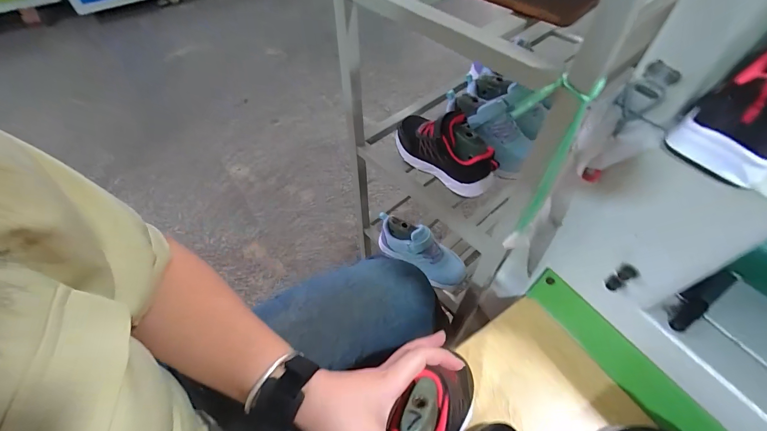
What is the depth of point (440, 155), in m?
0.456
